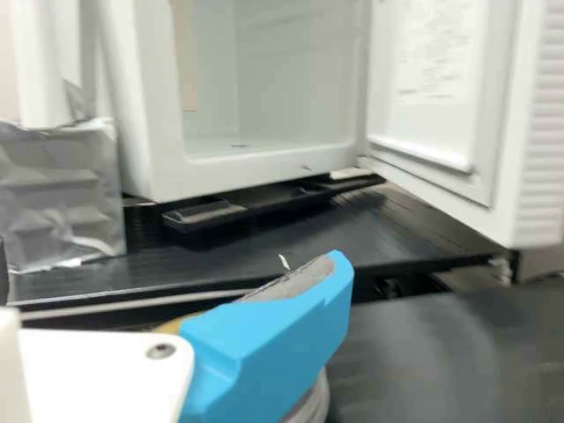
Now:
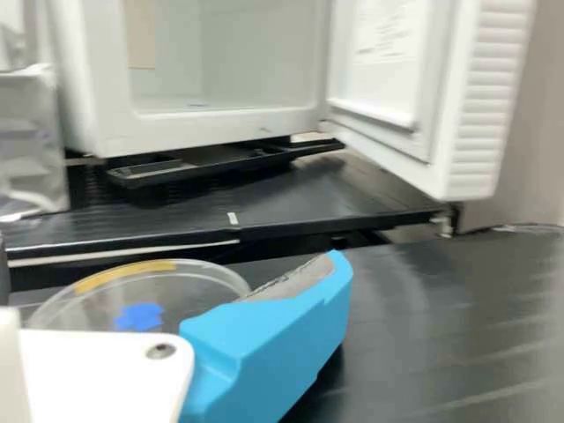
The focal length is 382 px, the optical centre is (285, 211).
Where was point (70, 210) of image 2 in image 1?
[126, 254]
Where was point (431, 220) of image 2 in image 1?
[489, 262]
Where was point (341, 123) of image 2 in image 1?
[383, 160]
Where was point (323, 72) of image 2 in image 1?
[362, 110]
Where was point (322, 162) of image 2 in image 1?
[362, 198]
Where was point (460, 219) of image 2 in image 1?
[520, 262]
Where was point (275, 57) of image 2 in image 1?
[313, 97]
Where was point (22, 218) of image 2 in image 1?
[82, 263]
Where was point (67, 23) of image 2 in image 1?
[127, 78]
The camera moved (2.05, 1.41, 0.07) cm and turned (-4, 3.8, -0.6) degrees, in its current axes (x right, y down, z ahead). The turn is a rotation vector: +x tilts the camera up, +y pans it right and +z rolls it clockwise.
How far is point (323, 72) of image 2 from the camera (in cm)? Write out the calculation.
Match in image 1: (362, 110)
Lens distortion: small
Corrected for the turn = (362, 110) rotated by (4, -3.8, 0.6) degrees = (338, 83)
Parallax in x = 338 − 323 = 15 px
Pixels from centre = 338 − 285 = 53 px
Depth = (focal length × move right − pixels from centre × move ahead) ÷ parallax = (382 × 2.05 − 53 × 0.07) ÷ 15 = (783.1 − 3.71) ÷ 15 = 779.39 ÷ 15 = 52.0 cm
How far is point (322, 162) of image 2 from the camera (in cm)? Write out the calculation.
Match in image 1: (362, 198)
Lens distortion: small
Corrected for the turn = (362, 198) rotated by (4, -3.8, 0.6) degrees = (337, 172)
Parallax in x = 337 − 322 = 15 px
Pixels from centre = 337 − 285 = 52 px
Depth = (focal length × move right − pixels from centre × move ahead) ÷ parallax = (382 × 2.05 − 52 × 0.07) ÷ 15 = (783.1 − 3.64) ÷ 15 = 779.46 ÷ 15 = 52.0 cm
